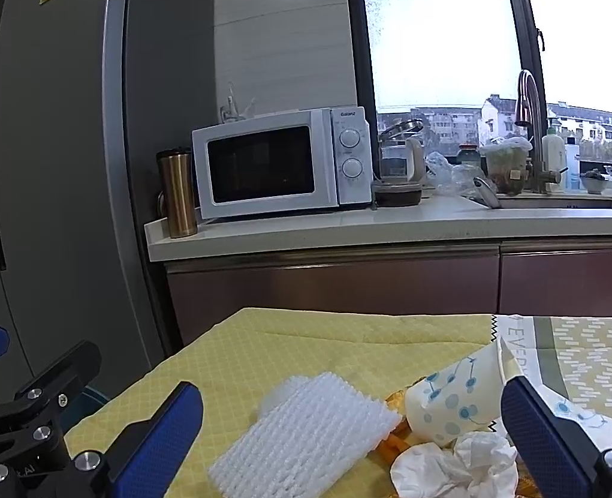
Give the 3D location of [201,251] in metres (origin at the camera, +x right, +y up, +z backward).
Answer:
(-0.223, -0.003, -0.765)

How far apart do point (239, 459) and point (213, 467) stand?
2.1cm

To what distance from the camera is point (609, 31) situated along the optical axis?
1.017 metres

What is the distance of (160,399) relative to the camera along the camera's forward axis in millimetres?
334

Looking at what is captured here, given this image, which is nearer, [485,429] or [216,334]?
[485,429]

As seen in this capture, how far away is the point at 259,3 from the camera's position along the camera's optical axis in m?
1.138

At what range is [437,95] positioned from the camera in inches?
49.13

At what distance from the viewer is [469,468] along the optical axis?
0.525 feet

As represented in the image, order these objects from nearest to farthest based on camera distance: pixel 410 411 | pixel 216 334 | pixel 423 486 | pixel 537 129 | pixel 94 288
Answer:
pixel 423 486
pixel 410 411
pixel 216 334
pixel 94 288
pixel 537 129

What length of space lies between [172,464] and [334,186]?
83.1 centimetres

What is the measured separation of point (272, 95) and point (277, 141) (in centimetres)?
43.4

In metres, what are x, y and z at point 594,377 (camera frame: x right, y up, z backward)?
(0.275, -0.119, -0.256)

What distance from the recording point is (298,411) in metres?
0.219

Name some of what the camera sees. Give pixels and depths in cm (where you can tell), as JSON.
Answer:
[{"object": "cloth-covered table", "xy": [323, 341], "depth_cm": 42.5}, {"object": "white foam fruit net", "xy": [306, 458]}]

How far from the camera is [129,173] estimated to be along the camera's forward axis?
2.432 ft

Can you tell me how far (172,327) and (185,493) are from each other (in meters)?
0.687

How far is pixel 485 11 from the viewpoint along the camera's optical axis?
1.124 meters

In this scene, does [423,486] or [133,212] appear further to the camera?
[133,212]
